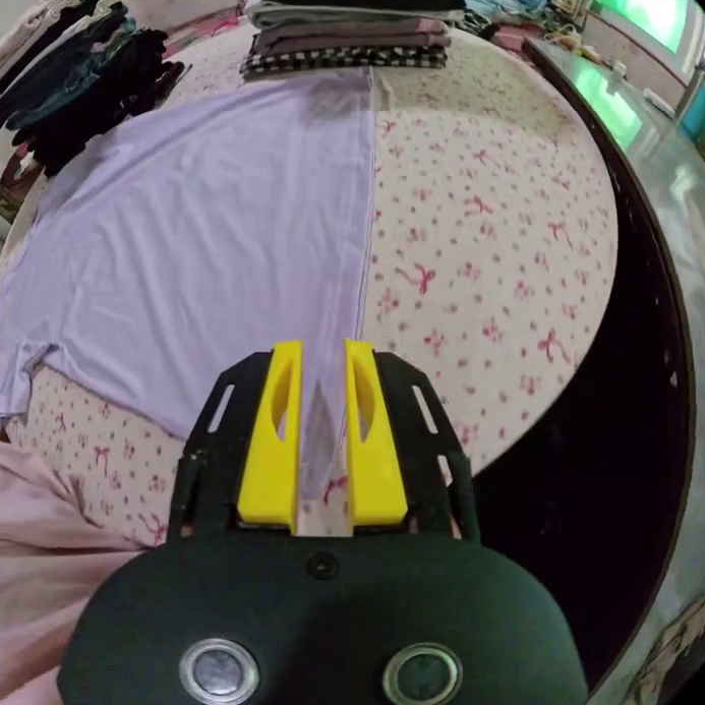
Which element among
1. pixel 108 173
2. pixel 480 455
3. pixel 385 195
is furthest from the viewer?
pixel 108 173

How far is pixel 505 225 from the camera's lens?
28.4 cm

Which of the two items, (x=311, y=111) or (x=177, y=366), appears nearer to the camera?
(x=177, y=366)

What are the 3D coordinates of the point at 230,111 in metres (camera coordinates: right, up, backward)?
(-0.215, 0.452, -0.386)

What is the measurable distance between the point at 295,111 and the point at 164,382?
456mm

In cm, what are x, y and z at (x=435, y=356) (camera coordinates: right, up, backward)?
(7.5, -0.4, -25.3)

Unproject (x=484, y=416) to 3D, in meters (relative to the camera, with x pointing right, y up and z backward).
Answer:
(0.118, -0.056, -0.238)

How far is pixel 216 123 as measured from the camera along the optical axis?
37.7 cm

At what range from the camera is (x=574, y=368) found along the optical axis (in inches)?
9.53

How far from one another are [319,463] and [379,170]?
33.6cm

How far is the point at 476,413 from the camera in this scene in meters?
0.239

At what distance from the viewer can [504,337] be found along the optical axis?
25.4 centimetres

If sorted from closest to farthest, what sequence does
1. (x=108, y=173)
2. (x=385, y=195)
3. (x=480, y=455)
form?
(x=480, y=455) < (x=385, y=195) < (x=108, y=173)

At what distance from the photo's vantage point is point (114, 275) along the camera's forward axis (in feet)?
0.990

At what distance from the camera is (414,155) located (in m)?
0.319

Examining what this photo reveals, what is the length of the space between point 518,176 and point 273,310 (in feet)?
1.175

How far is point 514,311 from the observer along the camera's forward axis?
0.259m

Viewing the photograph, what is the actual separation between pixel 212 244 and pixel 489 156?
386mm

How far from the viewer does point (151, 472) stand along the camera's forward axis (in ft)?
0.786

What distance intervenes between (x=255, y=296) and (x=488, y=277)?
0.785 feet

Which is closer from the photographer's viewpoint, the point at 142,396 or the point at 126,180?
the point at 142,396

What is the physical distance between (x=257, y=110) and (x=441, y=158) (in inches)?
13.17

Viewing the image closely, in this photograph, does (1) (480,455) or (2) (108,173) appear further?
(2) (108,173)
